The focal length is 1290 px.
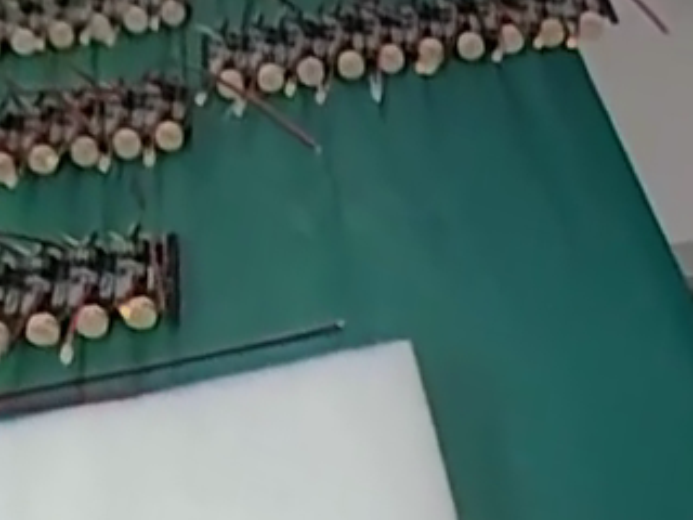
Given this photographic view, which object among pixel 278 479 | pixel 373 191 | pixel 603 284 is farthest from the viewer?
pixel 373 191

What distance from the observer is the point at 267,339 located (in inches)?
16.08

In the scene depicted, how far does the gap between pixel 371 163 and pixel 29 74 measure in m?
0.165

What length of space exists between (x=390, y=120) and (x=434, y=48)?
45 millimetres

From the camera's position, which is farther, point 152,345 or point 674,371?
point 152,345

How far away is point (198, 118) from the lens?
1.625 feet

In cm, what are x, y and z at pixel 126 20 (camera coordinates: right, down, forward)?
(-9.3, -10.1, 56.3)

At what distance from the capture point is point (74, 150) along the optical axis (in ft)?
1.641

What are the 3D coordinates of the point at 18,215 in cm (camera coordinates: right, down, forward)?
(-11.6, -1.5, 46.5)

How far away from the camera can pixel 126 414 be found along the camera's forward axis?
1.244 ft

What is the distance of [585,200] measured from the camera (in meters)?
0.434

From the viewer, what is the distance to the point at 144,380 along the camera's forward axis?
0.405m

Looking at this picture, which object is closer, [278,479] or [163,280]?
[278,479]

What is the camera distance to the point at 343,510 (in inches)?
13.32

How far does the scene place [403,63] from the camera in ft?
1.668

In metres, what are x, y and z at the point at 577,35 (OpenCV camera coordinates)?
(0.091, -0.088, 0.510)

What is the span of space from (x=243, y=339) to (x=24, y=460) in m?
0.078

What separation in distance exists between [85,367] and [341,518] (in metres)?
0.114

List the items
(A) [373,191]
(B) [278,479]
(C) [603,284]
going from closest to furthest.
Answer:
1. (B) [278,479]
2. (C) [603,284]
3. (A) [373,191]

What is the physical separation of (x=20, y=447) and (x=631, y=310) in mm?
187

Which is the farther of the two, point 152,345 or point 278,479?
point 152,345

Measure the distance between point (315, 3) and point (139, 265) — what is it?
0.166 meters

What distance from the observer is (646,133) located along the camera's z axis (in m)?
0.829
